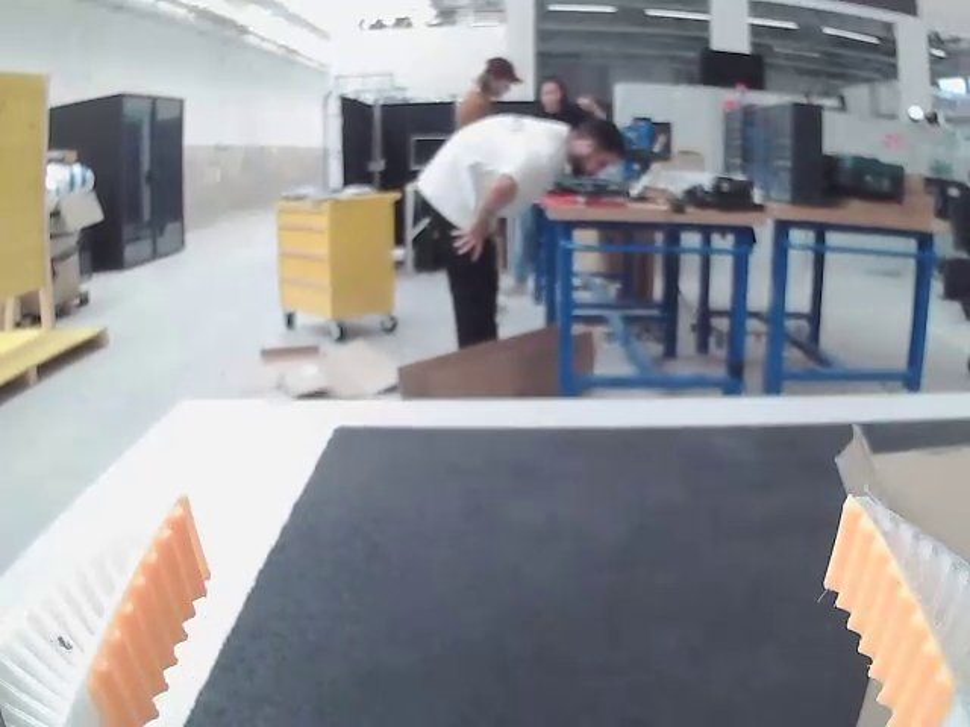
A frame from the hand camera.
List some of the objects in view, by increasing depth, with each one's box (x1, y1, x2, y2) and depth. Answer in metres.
cardboard box: [837, 427, 970, 727]; 0.441 m
dark gray mat: [188, 427, 865, 727]; 0.640 m
cardboard box: [399, 327, 596, 398]; 3.230 m
blue workbench: [764, 203, 935, 394]; 3.904 m
yellow wooden pallet: [0, 327, 108, 386]; 4.098 m
black monitor: [652, 121, 673, 161]; 4.140 m
yellow tool cabinet: [277, 192, 400, 341]; 4.791 m
cardboard box: [20, 233, 82, 317]; 5.510 m
cardboard box: [50, 191, 103, 238]; 5.548 m
black storage cabinet: [50, 94, 185, 271]; 6.749 m
black monitor: [699, 48, 765, 91]; 7.684 m

